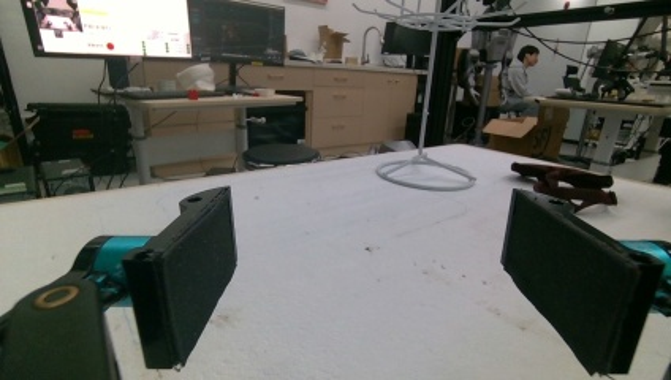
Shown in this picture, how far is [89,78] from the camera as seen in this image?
211.3cm

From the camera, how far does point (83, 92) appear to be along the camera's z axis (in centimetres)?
211.1

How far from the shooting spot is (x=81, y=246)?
269 millimetres
